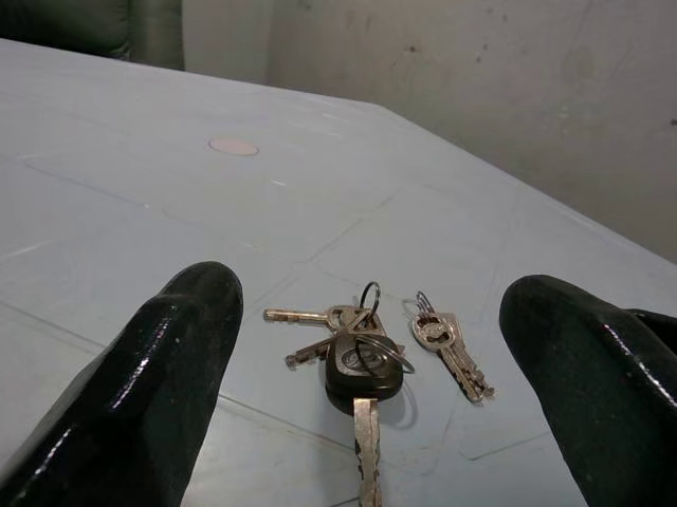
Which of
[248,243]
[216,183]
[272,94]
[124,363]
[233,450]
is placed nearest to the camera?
[124,363]

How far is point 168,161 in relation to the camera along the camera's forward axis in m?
0.363

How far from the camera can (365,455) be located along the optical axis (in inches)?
6.14

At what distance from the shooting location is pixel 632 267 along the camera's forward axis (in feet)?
1.296

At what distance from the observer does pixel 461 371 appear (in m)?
0.208

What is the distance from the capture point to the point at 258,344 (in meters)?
0.194

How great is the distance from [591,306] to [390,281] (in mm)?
192

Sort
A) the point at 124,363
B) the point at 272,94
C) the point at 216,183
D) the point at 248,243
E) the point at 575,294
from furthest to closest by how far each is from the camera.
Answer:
the point at 272,94 → the point at 216,183 → the point at 248,243 → the point at 575,294 → the point at 124,363

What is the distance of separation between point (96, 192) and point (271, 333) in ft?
0.569

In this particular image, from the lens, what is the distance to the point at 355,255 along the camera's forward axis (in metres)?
0.292

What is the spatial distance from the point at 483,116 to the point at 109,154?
0.704 m

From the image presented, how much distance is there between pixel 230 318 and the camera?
9.3cm

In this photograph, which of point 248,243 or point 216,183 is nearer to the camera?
point 248,243

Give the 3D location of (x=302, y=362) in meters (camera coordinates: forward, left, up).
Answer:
(0.191, 0.019, -0.051)

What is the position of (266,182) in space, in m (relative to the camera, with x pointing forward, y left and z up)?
(0.372, 0.068, 0.058)

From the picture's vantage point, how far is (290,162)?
0.437 meters

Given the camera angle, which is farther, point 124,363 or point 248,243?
point 248,243

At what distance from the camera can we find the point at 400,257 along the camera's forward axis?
0.304 m

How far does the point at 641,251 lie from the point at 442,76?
59.4 centimetres

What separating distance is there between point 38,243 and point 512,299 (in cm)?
23.4

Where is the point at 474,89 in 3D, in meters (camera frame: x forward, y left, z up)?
(0.848, -0.259, 0.318)

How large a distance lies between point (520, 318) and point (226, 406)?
0.379 ft

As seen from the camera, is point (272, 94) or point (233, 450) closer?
point (233, 450)
